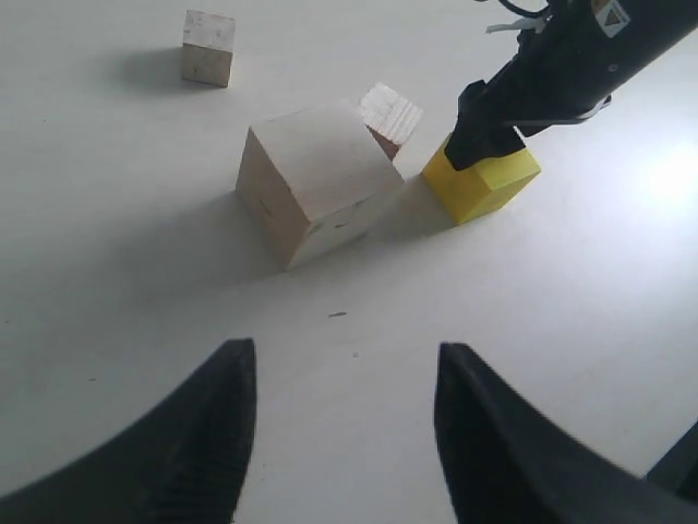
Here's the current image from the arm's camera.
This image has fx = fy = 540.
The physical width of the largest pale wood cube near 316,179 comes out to 103 mm.
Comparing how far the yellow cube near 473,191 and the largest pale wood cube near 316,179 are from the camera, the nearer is the largest pale wood cube.
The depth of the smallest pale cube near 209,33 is 430 mm.
